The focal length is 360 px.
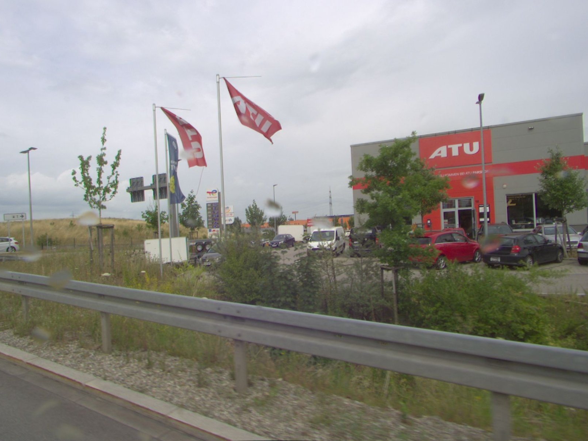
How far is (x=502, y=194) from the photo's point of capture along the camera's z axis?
1197 inches

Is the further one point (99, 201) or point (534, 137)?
point (534, 137)

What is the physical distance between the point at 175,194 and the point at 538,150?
27.8m

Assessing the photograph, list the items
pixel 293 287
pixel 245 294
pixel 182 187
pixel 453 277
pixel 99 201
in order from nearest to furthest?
1. pixel 293 287
2. pixel 453 277
3. pixel 245 294
4. pixel 99 201
5. pixel 182 187

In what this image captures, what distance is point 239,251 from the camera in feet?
37.2

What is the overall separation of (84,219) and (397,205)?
68.2m

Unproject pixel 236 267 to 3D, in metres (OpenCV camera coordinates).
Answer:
(-1.77, 1.38, 10.85)

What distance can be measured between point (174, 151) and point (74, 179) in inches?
366

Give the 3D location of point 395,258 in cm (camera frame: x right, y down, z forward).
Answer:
(282, 103, 1019)

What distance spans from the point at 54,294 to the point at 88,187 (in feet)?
29.1

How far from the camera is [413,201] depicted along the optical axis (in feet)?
32.4

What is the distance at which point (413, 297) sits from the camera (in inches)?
372

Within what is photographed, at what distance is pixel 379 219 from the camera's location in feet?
35.1

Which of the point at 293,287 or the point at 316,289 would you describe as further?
the point at 316,289

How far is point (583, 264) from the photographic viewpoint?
609 inches

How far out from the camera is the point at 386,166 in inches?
409

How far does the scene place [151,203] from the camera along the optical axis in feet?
91.8

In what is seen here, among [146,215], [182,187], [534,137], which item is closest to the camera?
[182,187]

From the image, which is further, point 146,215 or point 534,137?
point 534,137

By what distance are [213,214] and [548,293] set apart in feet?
104

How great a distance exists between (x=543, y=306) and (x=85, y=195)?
569 inches

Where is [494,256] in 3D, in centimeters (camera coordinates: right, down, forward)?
(832, 145, 1551)

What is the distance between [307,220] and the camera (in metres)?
60.8
